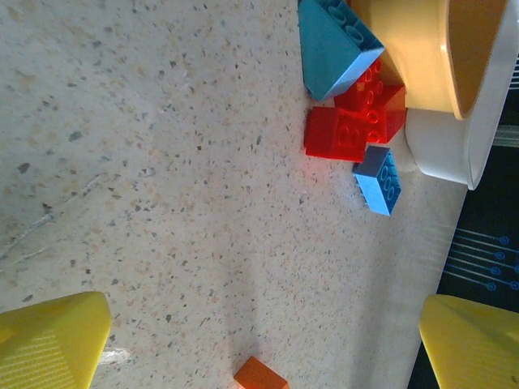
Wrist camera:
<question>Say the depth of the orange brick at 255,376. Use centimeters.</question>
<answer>The orange brick at 255,376 is at a depth of 20.4 centimeters.</answer>
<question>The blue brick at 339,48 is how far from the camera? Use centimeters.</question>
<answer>From where the picture was taken, the blue brick at 339,48 is about 17.5 centimeters away.</answer>
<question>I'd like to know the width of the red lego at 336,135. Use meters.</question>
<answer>To grasp the red lego at 336,135, the gripper must open about 0.030 meters.</answer>
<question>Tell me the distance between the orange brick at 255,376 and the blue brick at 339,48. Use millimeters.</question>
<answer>The 3D distance between the orange brick at 255,376 and the blue brick at 339,48 comes to 208 millimeters.</answer>
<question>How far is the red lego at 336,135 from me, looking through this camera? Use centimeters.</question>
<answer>Looking through the camera, the red lego at 336,135 is about 19.6 centimeters away.</answer>
